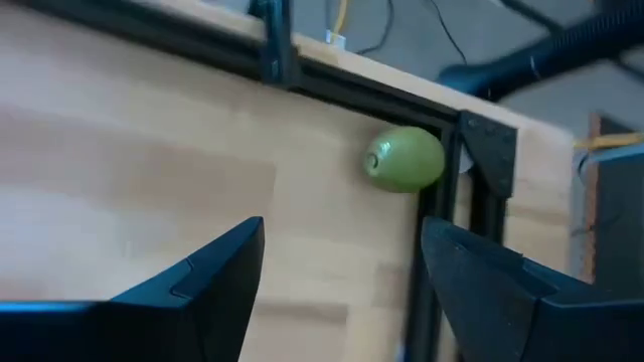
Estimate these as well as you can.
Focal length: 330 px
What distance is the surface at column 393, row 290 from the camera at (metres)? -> I'd say 0.256 metres.
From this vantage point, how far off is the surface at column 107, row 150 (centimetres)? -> It's about 19.1 centimetres away.
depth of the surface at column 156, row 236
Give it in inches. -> 7.8 inches.
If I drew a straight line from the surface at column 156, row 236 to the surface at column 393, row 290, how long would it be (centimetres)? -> Roughly 17.5 centimetres.
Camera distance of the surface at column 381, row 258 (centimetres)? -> Close to 25.4 centimetres.
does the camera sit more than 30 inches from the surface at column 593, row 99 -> yes
